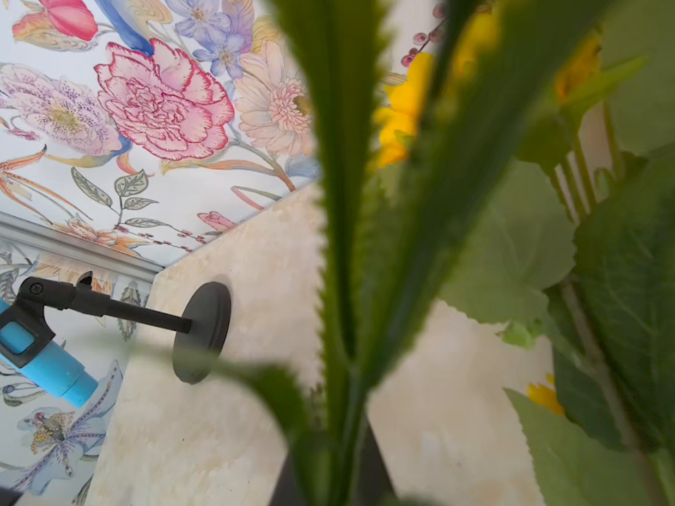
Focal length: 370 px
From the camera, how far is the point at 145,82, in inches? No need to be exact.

about 13 in

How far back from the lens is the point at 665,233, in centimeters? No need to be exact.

about 10 cm

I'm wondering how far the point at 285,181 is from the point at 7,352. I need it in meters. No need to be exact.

about 0.30 m

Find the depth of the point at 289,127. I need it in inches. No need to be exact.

about 14 in

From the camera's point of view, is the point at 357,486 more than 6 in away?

no

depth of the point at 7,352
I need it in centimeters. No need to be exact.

about 33 cm

